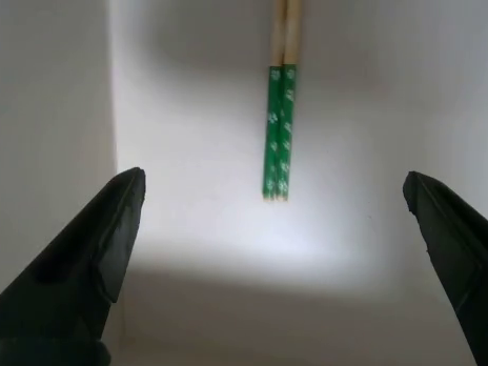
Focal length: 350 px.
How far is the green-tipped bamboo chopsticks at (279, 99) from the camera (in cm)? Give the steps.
Actual size ≈ 1.5 cm
Edges: (268, 99), (293, 101)
Size in pixels = √((293 - 268)² + (101 - 99)²) = 25 px
Depth = focal length · actual size / size in pixels = 350 · 1.5 / 25 = 21.0 cm
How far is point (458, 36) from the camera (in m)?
0.183
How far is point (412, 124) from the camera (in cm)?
19.8
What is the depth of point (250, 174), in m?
0.217
